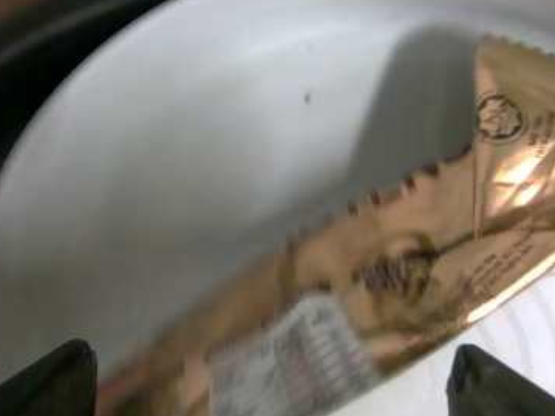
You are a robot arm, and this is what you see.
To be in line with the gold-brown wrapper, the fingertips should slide 2.8cm right.
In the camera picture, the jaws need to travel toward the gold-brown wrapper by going up.
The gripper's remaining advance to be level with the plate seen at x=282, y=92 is 4.0cm.
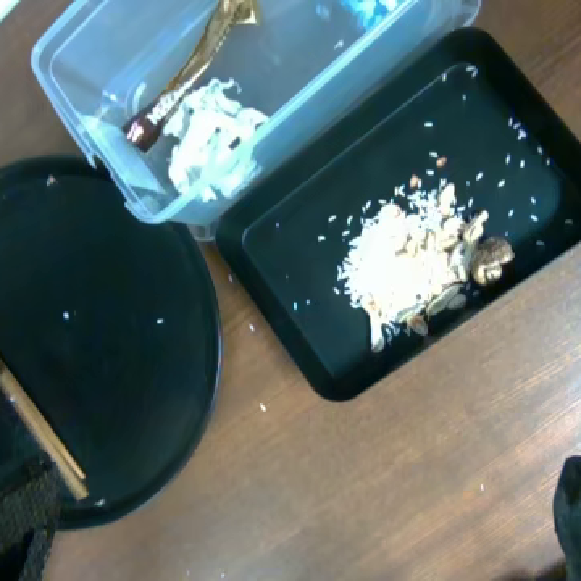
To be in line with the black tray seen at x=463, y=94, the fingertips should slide 13.0cm right.
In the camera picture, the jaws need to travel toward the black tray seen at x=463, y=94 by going up.
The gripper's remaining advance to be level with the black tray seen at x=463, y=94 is 39.0cm.
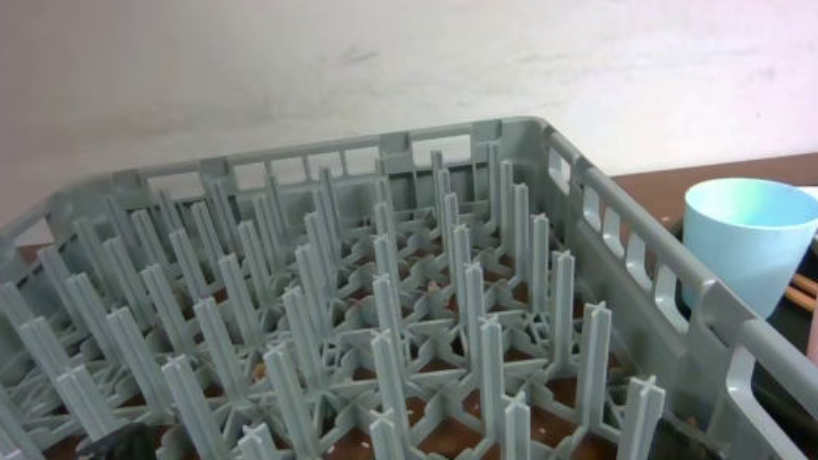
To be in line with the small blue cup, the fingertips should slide 21.6cm right.
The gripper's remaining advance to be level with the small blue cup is 21.2cm.
